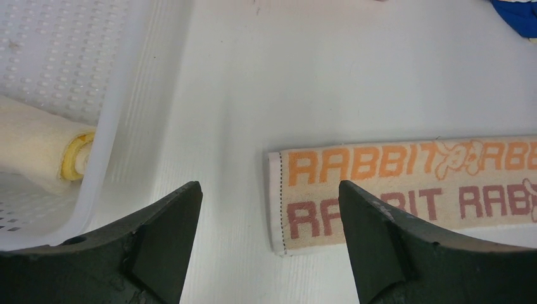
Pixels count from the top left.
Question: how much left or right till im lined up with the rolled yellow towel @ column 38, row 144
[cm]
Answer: left: 18.7 cm

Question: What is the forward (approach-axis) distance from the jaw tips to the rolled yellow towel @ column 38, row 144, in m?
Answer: around 0.068 m

